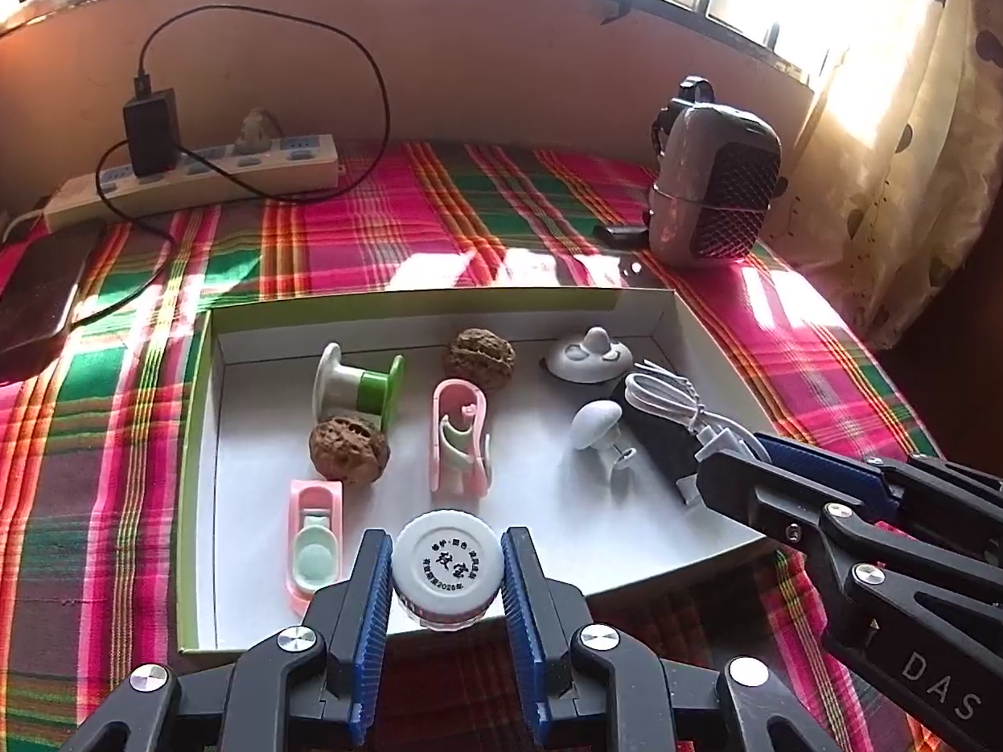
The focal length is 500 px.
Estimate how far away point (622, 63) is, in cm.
41.8
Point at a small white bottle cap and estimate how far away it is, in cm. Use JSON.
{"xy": [446, 565], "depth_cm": 11.0}
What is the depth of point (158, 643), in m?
0.14
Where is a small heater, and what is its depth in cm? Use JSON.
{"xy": [718, 155], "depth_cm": 26.2}
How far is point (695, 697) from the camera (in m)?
0.06
